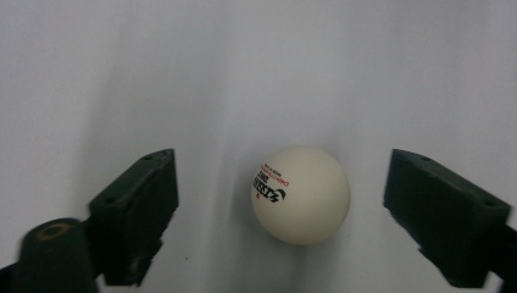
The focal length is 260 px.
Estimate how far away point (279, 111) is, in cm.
14.1
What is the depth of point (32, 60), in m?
0.152
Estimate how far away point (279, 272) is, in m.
0.127
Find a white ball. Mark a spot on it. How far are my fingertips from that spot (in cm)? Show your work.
Where the fingertips would meet: at (282, 161), depth ~ 11.2 cm
White ball: at (300, 188), depth ~ 9.5 cm
Forward = object depth - fingertip depth = 9.5 - 11.2 = -1.7 cm
Right of the fingertips ~ 0.5 cm
Down from the fingertips ~ 0.9 cm
Straight-line distance = sqrt(forward**2 + right**2 + down**2) = sqrt((-1.7)**2 + 0.5**2 + 0.9**2) = 2.0 cm
